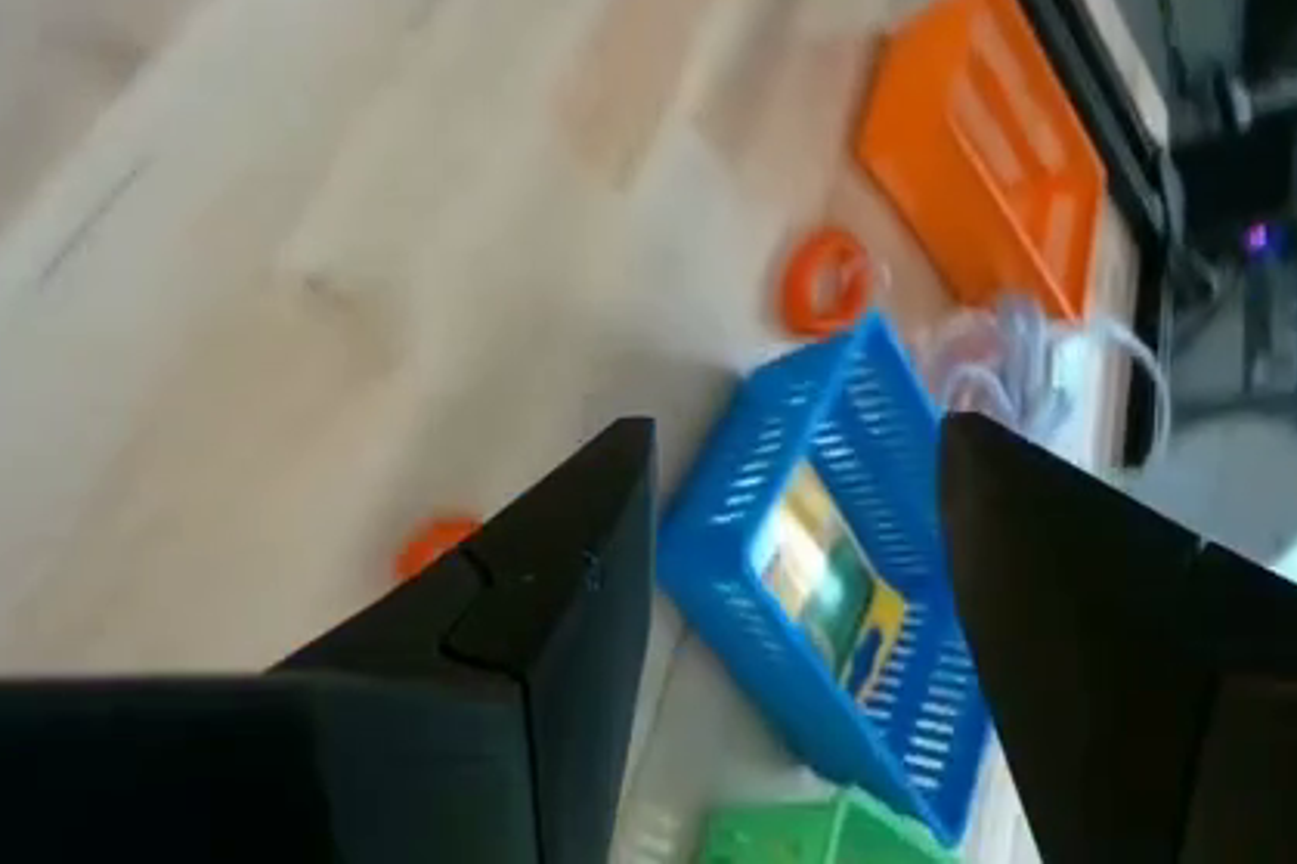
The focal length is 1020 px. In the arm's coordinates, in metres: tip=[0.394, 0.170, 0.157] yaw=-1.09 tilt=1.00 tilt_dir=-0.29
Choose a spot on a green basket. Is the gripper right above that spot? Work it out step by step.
Green basket: pixel (803, 822)
Going straight down, the gripper lands at: (201, 534)
Offset right in the image ≈ 0.171 m
Offset up in the image ≈ -0.077 m
Image right, in the arm's axes = (cos(yaw), sin(yaw)) = (cos(-1.09), sin(-1.09)) = (0.462, -0.887)
Image up, in the arm's axes = (-sin(yaw), cos(yaw)) = (0.887, 0.462)
Move = offset right × image right + offset up × image up = 0.171 × (0.462, -0.887) + (-0.077) × (0.887, 0.462) = (0.011, -0.187) m
Target = tip + move = (0.394, 0.170) + (0.011, -0.187) = (0.405, -0.017) m
Length of the move = √(0.011² + (-0.187)²) = 0.187 m
Lined up (within 0.02 m)? 0.187 ≥ 0.02, so no
